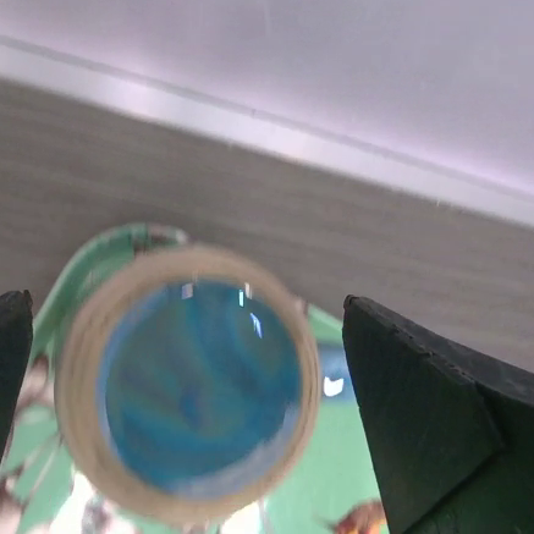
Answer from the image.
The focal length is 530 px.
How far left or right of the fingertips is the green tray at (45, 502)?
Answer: left 0.07 metres
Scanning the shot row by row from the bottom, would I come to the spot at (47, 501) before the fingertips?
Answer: yes
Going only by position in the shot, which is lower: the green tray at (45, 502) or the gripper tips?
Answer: the green tray at (45, 502)
